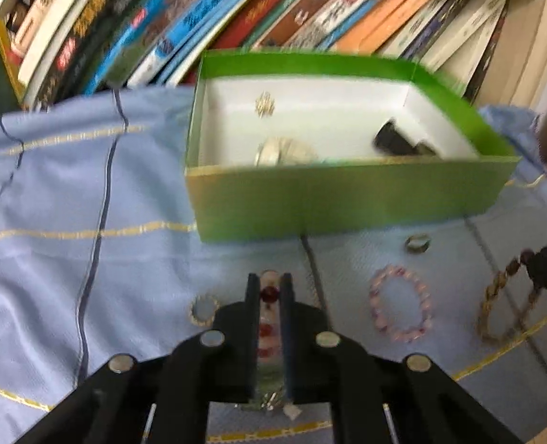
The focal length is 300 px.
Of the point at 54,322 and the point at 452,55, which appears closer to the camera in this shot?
the point at 54,322

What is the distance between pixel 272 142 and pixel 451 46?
301mm

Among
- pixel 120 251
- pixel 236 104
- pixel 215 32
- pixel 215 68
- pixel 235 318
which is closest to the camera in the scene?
pixel 235 318

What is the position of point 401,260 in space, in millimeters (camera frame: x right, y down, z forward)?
(100, 31, 213)

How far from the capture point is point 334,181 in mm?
177

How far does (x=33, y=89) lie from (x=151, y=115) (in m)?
0.165

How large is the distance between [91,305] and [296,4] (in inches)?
13.68

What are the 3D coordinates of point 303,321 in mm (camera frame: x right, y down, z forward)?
(9, 31, 89)

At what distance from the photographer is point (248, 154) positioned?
11.04 inches

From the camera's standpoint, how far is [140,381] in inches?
2.53

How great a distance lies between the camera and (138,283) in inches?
7.51

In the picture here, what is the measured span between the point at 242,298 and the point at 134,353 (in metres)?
0.081

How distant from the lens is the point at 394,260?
21.3 cm

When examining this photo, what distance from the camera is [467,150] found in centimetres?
25.9

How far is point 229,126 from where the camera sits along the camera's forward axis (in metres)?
0.310

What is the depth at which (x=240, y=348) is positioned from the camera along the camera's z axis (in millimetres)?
77

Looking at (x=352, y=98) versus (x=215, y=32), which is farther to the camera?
(x=352, y=98)

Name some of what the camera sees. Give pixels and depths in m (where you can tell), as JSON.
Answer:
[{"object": "pink bead bracelet", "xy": [400, 310]}, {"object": "small pearl ring", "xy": [204, 310]}, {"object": "green box", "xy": [340, 199], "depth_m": 0.192}, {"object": "blue cloth", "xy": [28, 214], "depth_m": 0.220}, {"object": "dark ring", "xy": [417, 243]}]
